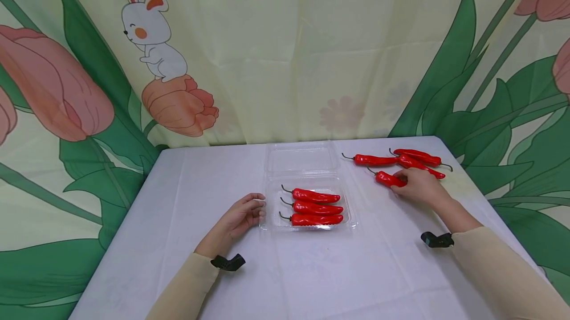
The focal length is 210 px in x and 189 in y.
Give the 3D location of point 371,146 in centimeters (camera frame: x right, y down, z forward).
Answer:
(30.4, -5.1, 70.9)

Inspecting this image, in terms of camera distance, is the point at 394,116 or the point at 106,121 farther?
the point at 394,116

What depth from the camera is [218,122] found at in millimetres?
724

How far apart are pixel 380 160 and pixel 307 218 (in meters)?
0.31

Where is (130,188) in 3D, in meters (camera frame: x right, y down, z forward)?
(-0.467, 0.097, 0.641)

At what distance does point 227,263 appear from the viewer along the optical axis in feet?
1.42

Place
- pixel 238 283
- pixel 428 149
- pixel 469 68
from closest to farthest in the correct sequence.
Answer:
pixel 238 283 < pixel 469 68 < pixel 428 149

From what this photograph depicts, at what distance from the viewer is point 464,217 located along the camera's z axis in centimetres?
40.6

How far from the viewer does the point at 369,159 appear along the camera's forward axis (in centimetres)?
63.4

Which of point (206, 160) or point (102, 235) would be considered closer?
point (102, 235)

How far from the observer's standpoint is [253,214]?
1.814 ft

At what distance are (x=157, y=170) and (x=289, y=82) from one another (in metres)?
0.55

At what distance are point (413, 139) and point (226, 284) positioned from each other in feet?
2.45

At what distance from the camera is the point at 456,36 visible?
0.49m

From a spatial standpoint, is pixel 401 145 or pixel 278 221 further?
pixel 401 145

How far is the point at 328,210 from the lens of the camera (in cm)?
52.4

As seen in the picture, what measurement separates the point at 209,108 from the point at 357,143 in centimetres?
51.8

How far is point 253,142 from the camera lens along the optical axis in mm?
769

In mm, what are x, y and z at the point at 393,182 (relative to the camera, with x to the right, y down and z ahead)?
(313, 69, 584)

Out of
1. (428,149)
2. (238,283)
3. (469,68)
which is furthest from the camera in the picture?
(428,149)

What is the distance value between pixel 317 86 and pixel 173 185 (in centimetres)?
56.3

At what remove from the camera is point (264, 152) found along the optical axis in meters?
0.71

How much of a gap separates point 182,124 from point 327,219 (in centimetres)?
55.1
